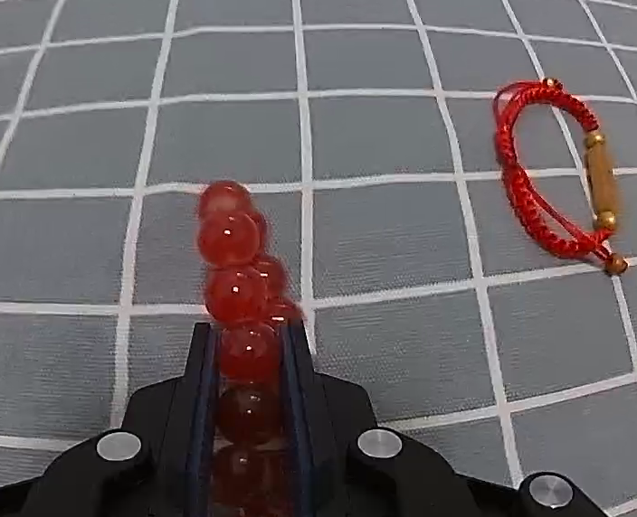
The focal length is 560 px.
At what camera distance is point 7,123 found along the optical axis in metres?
0.16

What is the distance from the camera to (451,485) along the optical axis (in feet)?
0.23

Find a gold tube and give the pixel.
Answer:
(602,181)

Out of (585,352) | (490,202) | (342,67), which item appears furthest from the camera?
(342,67)

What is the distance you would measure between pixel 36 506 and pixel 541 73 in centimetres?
22.2

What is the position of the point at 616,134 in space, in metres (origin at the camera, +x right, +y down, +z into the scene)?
(0.121, -0.046, 0.196)

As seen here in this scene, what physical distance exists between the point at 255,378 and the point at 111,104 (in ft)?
0.37

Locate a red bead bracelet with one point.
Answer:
(237, 291)

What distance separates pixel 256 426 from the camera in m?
0.11

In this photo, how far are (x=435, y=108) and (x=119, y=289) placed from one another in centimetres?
12.1

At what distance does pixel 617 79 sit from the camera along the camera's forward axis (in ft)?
0.70

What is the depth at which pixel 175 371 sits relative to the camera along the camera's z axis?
134 mm

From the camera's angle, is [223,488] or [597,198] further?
[597,198]

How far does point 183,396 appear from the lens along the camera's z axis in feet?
0.29

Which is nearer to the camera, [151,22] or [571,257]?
[571,257]

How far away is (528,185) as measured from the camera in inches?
6.63

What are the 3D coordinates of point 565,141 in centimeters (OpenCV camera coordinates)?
(9.2, -4.1, 18.9)

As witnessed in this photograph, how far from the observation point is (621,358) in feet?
0.49

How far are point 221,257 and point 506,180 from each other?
0.10m
